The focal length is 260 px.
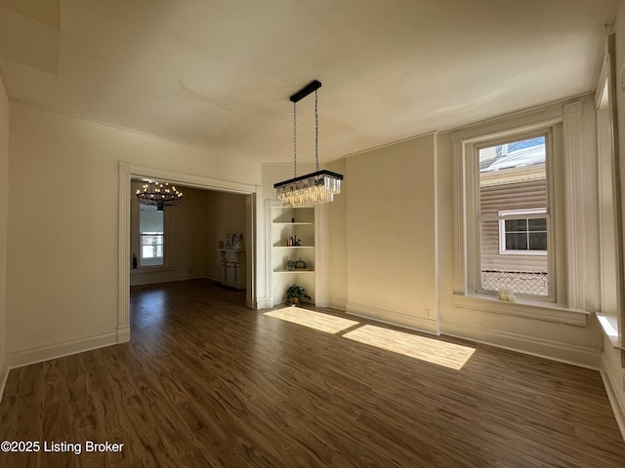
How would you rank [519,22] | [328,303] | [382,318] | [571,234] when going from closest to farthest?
[519,22] → [571,234] → [382,318] → [328,303]

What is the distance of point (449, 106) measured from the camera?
10.2 ft

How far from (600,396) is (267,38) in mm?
4163

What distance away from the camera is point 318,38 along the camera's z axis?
2018 mm

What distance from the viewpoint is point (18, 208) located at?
9.57 feet

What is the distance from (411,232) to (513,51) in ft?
7.99

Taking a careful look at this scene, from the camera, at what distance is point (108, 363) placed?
9.77ft

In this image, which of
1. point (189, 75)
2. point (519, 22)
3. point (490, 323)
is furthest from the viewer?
point (490, 323)

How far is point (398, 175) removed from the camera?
4223 millimetres

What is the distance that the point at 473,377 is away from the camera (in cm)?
263

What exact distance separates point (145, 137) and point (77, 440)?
3.59m

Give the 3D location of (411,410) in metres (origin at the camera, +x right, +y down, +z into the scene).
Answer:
(0.82, 1.46, 2.14)

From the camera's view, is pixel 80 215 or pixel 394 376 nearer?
pixel 394 376

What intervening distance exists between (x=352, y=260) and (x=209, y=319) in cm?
278

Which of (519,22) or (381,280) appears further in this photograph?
(381,280)

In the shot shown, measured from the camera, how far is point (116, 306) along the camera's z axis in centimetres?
354

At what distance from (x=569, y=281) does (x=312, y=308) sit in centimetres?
384

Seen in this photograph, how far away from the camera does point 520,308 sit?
322cm

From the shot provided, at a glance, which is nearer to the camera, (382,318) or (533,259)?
(533,259)

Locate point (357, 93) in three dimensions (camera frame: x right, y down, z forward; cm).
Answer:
(49, -151, 278)

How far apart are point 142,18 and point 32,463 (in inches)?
120

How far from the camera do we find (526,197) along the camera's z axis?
11.0ft

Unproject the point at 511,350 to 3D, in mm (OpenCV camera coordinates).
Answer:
(2494, 1465, 3260)
